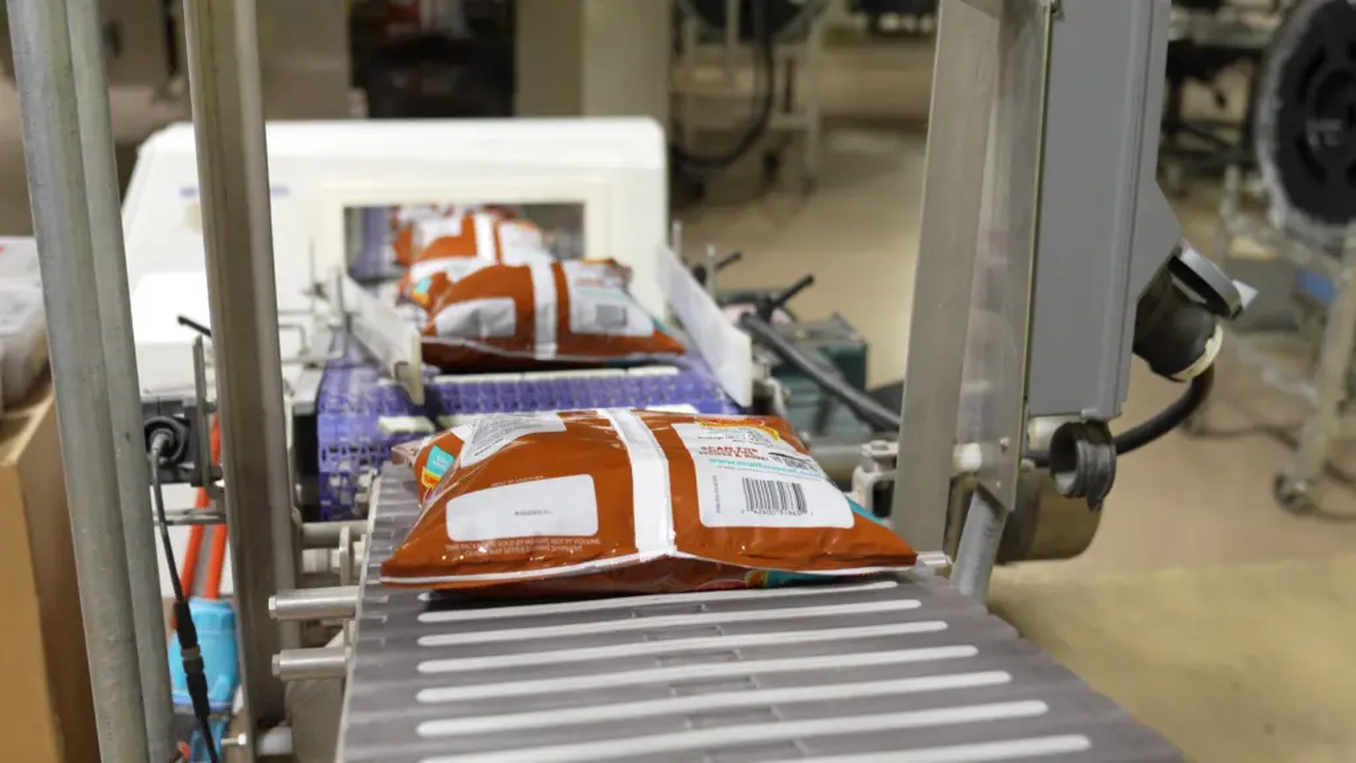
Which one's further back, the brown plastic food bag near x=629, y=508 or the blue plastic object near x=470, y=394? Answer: the blue plastic object
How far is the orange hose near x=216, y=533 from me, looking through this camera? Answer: 58.5 inches
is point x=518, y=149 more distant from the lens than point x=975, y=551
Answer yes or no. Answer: yes
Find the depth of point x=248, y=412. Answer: 44.5 inches
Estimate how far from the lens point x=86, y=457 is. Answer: 38.8 inches
